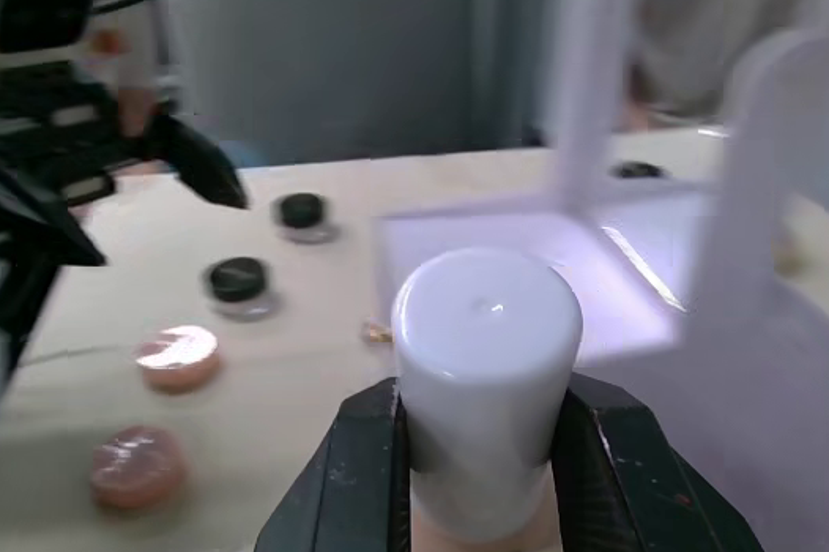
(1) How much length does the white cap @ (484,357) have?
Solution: 0.048 meters
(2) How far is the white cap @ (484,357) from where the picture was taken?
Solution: 0.077 meters
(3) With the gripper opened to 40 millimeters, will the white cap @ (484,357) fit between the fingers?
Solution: yes
